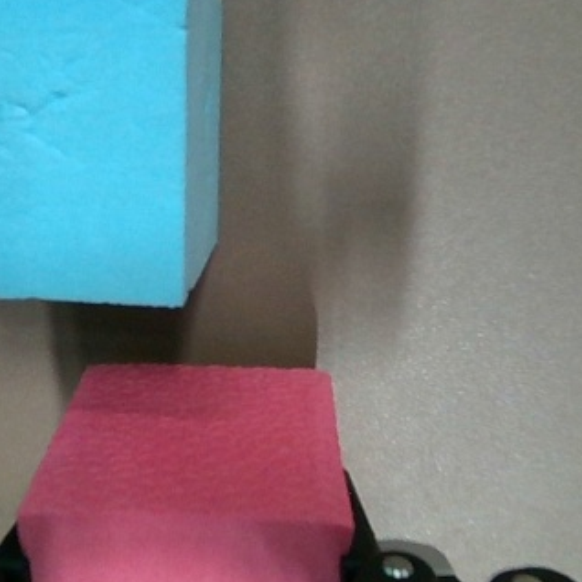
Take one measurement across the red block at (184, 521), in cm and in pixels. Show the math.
True size ≈ 5.7 cm
Edges: (19, 521), (350, 521)
Size in pixels = 350 - 19 = 331 px
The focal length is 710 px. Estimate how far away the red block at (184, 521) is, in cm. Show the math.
Distance from the camera = focal length · true size / size in pixels = 710 · 5.7 / 331 = 12.2 cm
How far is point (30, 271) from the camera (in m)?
0.13
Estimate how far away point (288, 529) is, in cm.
12.0
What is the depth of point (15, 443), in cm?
20.0
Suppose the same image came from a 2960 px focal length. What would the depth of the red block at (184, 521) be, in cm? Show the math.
Distance from the camera = focal length · true size / size in pixels = 2960 · 5.7 / 331 = 51.0 cm
